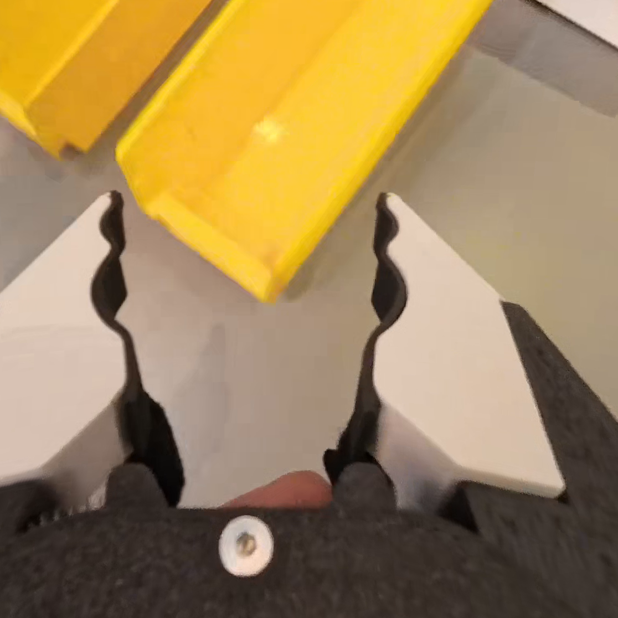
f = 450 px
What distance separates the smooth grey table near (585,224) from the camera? around 0.370 m
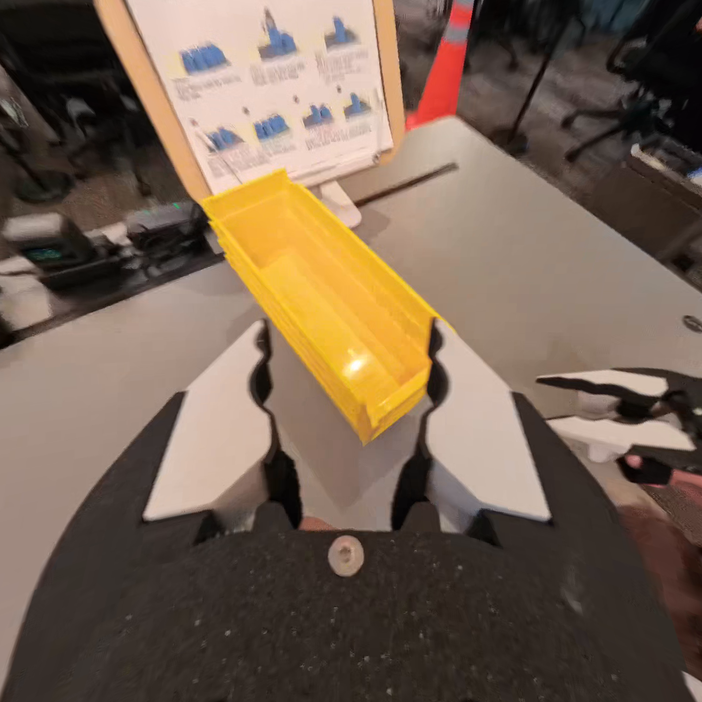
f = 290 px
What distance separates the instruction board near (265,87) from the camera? around 0.362 m
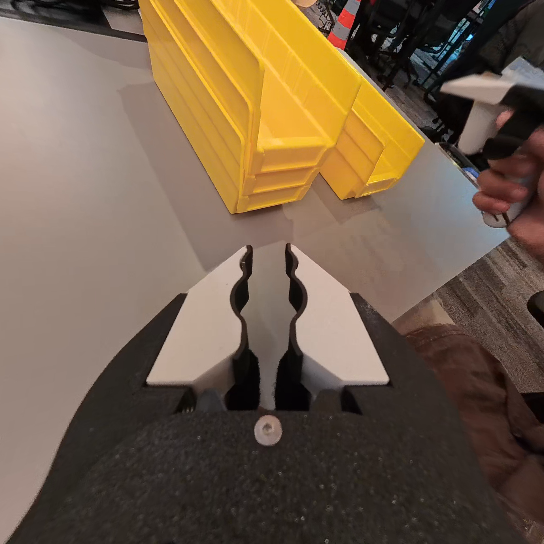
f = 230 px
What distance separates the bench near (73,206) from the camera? around 0.217 m
